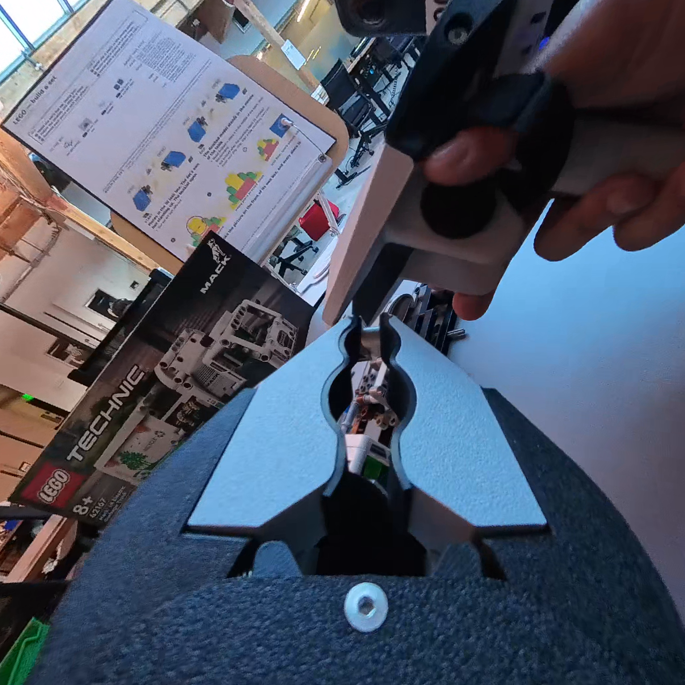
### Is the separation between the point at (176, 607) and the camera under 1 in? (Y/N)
N

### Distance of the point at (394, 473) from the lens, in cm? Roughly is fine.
Maybe 7 cm.

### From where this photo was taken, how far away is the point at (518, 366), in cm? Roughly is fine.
About 23 cm.

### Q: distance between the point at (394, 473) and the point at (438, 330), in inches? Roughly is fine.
Somewhere around 10 in.

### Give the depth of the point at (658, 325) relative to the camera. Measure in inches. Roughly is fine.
7 in.

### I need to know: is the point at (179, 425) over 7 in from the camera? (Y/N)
Y

